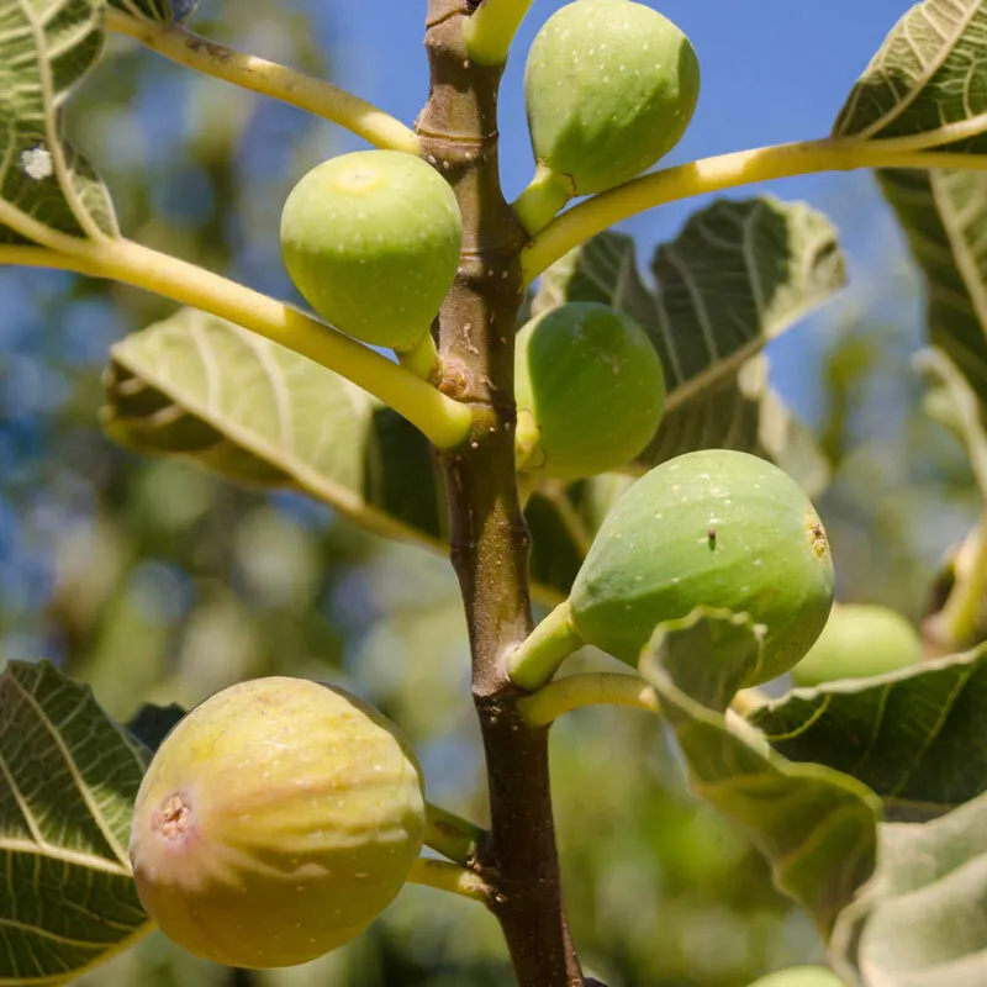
### Of the green fig located at <696, 565> and the spot at pixel <368, 502>, which is a longer way from the camera?
The spot at pixel <368, 502>

### From where this photo was taken, how far away is the sunlit leaf located at <756, 776>? No need to be exact.
30 cm

### The leaf stem located at <270, 326> or the spot at pixel <248, 374>, farther from camera?
The spot at pixel <248, 374>

### Measured from the camera, is the spot at pixel <713, 670> farther than the spot at pixel <137, 406>? True or false?
False

### How far does the fig fruit located at <276, 823> lie from the point of view of this shot? No need to be exact.
32 cm

### What is the direct line distance between the sunlit leaf located at <756, 776> and the leaf stem located at <270, 326>? No need to be exact.
11 cm

### Not the pixel distance, the real one: how far is the green fig located at <696, 565> from the fig fruit located at <276, 823>? No need to be exact.
7 cm

